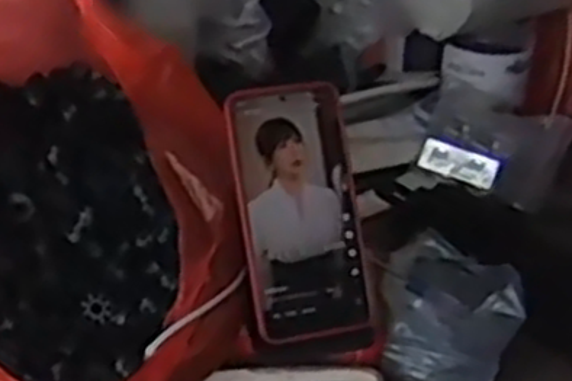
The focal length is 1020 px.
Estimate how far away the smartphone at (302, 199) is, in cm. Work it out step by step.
Opposite edges: (283, 84), (321, 340)
Physical size parallel to the image plane: about 16.8 cm
Apparent size = sqrt((321 - 283)^2 + (340 - 84)^2) = 259 px
Distance from the camera = focal length * physical size / apparent size = 1020 * 16.8 / 259 = 66.2 cm
